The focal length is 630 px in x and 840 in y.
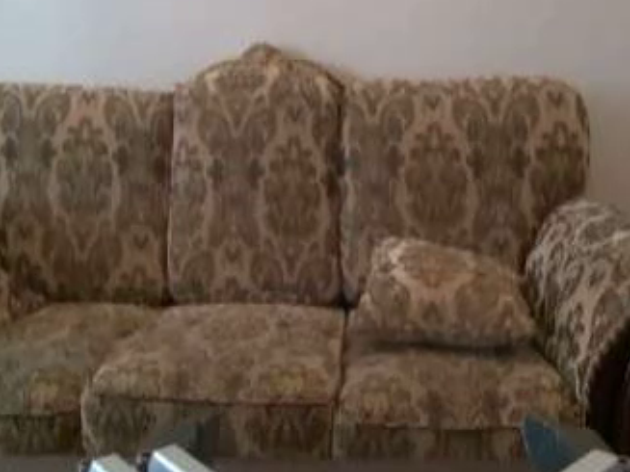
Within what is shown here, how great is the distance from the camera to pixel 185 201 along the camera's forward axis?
1.962 metres

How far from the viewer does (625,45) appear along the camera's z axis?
2099 millimetres

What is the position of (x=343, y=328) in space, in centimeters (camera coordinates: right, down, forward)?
(7.9, 19.5, 177.6)

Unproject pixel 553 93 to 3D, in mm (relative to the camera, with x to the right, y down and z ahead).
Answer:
(712, -321, 1849)

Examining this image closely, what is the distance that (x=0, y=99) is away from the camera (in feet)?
6.631

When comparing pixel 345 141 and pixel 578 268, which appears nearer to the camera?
pixel 578 268

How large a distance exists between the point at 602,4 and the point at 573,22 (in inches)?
4.13

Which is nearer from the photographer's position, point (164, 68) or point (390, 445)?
point (390, 445)

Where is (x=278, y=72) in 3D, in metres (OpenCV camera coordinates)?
(-0.118, -0.389, 1.980)

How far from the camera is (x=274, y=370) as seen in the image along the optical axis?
4.564ft

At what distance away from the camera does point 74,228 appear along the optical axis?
197.3cm

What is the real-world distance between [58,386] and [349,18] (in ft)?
4.285

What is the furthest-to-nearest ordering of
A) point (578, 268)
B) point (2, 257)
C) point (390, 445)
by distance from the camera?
point (2, 257)
point (578, 268)
point (390, 445)

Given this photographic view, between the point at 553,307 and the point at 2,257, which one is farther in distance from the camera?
the point at 2,257

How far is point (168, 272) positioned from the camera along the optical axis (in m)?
1.962

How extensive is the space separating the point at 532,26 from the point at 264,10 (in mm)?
926

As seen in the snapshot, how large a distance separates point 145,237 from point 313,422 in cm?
88.1

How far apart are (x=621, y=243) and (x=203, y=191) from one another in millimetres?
1186

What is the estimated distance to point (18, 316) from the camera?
181.2 cm

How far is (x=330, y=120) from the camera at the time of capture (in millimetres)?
1940

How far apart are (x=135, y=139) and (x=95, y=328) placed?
0.500 metres

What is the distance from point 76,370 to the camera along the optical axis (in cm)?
148.4

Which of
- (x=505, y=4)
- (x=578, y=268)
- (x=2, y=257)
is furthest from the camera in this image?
(x=505, y=4)
